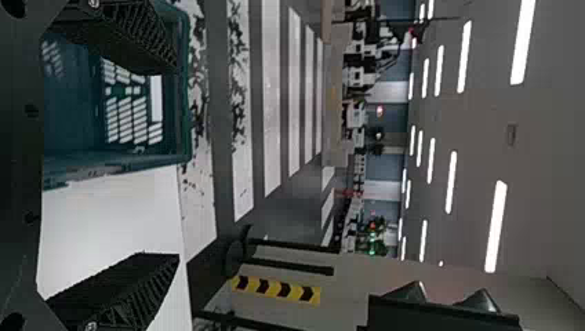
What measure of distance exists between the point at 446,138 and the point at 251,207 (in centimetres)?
545.2

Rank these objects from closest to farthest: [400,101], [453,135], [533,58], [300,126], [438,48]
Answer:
[533,58] → [300,126] → [453,135] → [438,48] → [400,101]

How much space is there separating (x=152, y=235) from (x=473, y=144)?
5331 mm

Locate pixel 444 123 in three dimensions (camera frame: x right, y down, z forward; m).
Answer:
(3.525, -0.944, 6.897)

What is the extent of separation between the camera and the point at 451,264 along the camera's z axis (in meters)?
5.527

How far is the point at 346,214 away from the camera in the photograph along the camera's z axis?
10.509m

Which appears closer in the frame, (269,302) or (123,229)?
(123,229)

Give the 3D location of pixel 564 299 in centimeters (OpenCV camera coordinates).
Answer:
(211.0, 105.5, 230.5)

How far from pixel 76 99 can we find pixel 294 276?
2.470m

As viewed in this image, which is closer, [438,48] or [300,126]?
[300,126]

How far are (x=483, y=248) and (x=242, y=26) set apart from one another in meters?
4.179

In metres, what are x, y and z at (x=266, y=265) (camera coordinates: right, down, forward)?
(-0.210, 0.830, 2.442)

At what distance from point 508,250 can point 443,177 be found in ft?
11.367

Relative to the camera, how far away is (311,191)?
573.4 centimetres

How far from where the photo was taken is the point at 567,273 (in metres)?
2.385

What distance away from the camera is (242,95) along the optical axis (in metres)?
2.625

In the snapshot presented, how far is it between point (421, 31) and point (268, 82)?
403.1 centimetres

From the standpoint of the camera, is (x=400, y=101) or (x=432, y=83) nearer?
(x=432, y=83)

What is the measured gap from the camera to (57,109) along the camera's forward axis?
1.298ft

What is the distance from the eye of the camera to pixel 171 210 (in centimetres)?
63.4

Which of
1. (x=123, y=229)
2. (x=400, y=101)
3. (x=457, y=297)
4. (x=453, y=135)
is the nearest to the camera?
(x=123, y=229)

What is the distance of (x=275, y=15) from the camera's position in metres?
3.311

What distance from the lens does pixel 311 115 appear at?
17.545ft
